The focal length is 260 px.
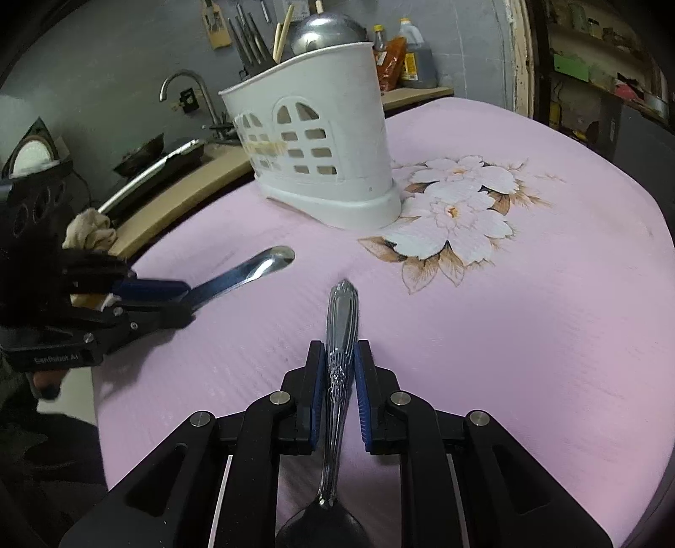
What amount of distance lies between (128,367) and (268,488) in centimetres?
17.1

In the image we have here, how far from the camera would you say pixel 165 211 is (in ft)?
1.10

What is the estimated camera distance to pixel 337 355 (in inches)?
4.69

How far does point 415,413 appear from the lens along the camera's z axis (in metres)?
0.07

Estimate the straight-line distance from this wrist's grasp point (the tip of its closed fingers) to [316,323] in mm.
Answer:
21

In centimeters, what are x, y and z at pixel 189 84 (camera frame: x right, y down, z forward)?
(-46.8, -63.3, 55.2)

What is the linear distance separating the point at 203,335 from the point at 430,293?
0.465 ft

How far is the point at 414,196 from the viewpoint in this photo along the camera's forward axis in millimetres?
199

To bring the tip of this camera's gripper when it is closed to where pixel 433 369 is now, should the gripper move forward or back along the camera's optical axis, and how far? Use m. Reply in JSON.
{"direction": "back", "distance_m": 0.019}

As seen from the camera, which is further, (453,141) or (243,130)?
(453,141)

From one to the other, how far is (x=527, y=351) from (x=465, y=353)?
0.117 ft

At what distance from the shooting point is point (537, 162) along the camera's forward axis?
0.20 metres

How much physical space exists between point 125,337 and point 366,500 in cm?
15.5

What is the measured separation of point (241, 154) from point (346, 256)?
36.8 centimetres

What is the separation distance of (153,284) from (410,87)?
0.83 m

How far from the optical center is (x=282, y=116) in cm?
14.4

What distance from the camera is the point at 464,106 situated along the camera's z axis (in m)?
0.35

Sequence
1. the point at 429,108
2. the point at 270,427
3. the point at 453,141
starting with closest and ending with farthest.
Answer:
the point at 270,427 < the point at 453,141 < the point at 429,108

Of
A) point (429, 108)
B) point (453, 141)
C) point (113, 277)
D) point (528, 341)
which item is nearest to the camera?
point (528, 341)

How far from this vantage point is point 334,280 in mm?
157

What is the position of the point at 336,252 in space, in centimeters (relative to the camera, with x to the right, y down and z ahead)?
(0.1, -2.0, 17.4)

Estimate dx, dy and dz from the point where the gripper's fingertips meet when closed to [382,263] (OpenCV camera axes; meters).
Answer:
(0.028, -0.048, 0.028)

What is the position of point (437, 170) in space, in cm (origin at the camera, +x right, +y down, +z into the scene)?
(10.0, -10.9, 22.2)

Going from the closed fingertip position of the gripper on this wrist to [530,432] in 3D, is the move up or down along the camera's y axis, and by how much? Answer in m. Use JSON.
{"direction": "down", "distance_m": 0.030}

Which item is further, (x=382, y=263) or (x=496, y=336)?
(x=382, y=263)

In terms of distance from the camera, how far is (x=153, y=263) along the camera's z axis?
22.9 cm

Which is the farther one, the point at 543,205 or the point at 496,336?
the point at 543,205
